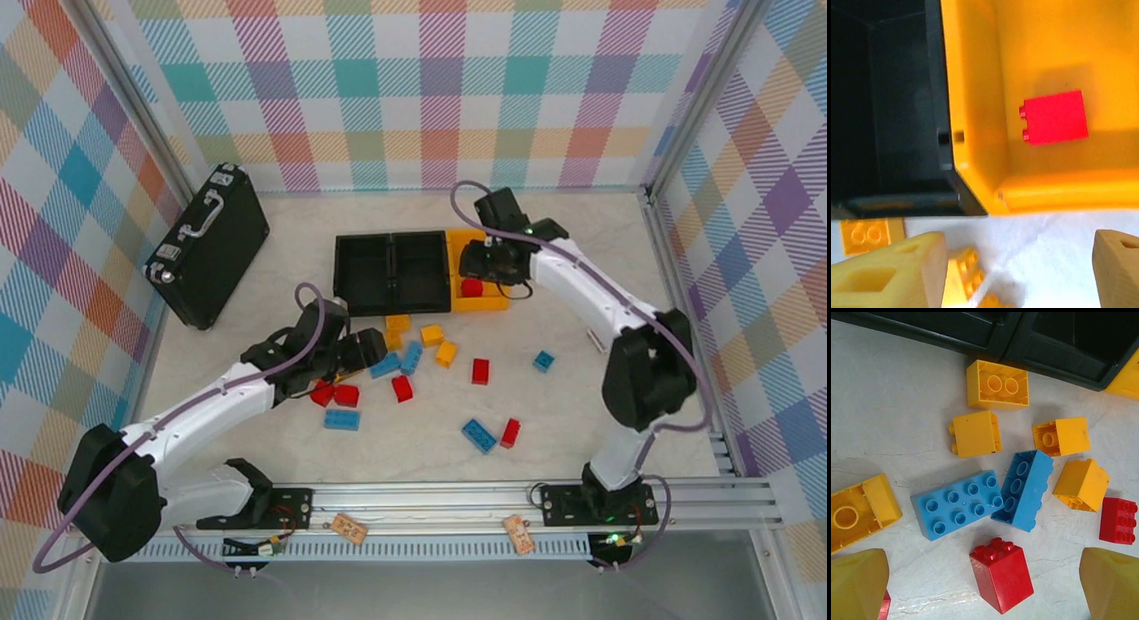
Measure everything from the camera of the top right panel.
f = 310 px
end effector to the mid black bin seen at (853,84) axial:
17.4 cm
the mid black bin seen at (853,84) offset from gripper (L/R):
13.4 cm left
